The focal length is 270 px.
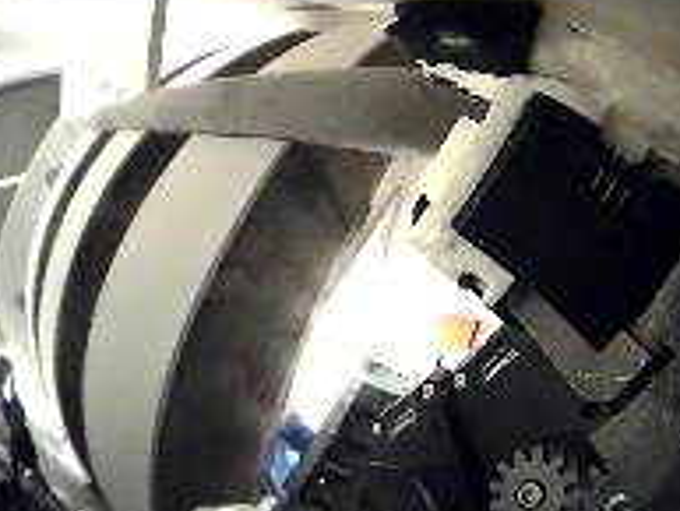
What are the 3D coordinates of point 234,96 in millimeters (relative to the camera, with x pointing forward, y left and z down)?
(1998, 955, -1320)

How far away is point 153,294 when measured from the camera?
73.75 inches

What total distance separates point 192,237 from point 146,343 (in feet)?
2.866

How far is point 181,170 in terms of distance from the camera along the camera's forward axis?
7.449 ft

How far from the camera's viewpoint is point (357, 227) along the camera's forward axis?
3444 millimetres

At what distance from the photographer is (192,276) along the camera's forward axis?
5.921ft

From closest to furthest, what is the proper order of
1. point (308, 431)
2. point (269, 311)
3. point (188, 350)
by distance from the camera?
1. point (188, 350)
2. point (269, 311)
3. point (308, 431)

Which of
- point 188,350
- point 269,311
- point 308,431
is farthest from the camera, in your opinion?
point 308,431

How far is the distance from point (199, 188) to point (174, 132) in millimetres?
1306

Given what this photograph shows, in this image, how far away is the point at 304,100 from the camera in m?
1.717

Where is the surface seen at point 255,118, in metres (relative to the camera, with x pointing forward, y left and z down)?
(1.970, 0.717, -1.086)

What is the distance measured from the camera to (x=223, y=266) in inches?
72.28

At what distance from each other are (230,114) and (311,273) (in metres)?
1.760

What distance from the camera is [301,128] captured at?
6.033 feet

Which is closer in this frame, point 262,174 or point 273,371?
point 262,174

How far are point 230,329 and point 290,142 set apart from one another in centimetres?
155.5

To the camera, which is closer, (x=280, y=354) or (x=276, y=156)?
(x=276, y=156)

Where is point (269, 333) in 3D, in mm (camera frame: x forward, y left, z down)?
(2606, 678, 760)

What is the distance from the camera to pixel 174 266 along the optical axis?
188.7 centimetres

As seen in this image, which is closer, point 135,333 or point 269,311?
point 135,333

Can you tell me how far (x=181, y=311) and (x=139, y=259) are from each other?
770 millimetres

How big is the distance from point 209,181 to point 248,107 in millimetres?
696

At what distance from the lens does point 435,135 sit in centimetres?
143.8
